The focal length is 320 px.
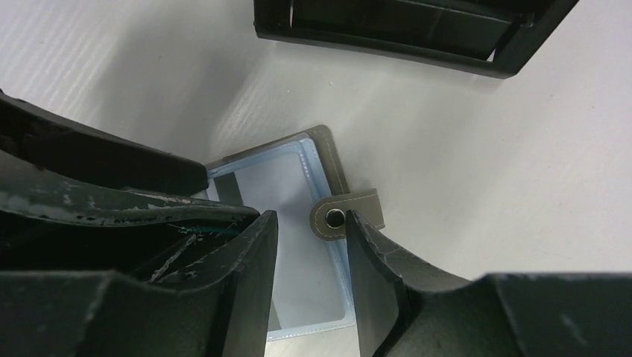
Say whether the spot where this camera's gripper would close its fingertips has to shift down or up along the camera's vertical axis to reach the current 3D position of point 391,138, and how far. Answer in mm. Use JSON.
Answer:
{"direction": "up", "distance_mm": 39}

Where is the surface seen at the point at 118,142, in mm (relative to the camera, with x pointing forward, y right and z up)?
(125, -77, 15)

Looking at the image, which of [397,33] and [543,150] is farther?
[543,150]

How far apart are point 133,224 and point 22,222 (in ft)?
0.076

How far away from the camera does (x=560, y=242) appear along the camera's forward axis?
7.42 inches

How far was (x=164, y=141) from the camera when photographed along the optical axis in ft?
0.553

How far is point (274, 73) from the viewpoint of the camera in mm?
168

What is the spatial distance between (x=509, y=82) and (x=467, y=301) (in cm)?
17.8

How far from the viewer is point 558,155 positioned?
18.3 centimetres

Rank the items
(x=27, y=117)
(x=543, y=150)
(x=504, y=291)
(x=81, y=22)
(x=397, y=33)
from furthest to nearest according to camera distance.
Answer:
(x=543, y=150) > (x=81, y=22) > (x=397, y=33) > (x=27, y=117) > (x=504, y=291)

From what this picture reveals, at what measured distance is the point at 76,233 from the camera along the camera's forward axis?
7.9 cm

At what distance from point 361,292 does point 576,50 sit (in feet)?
0.607

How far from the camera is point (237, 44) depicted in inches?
6.52

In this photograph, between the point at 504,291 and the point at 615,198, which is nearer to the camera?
the point at 504,291

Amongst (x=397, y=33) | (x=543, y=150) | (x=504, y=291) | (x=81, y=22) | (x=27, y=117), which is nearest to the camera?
(x=504, y=291)

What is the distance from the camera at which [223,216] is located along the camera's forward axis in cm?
12.0

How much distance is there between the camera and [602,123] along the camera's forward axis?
7.18 inches

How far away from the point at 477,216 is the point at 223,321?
165 mm

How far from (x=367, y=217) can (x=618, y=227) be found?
0.155 meters

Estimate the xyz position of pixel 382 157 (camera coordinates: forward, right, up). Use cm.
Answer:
(17.7, 3.7, 1.2)

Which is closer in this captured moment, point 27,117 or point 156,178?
point 27,117

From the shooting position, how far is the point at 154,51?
6.43 inches

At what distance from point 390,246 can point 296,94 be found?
0.102 metres

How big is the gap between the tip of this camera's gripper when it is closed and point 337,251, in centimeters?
3.4

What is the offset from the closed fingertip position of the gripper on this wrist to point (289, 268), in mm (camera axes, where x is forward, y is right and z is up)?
(25, -12, -31)

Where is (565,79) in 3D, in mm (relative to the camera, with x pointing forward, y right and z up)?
(178, 140, 56)

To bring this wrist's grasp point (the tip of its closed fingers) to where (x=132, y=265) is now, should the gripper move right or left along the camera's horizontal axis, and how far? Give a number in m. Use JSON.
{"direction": "left", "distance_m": 0.054}
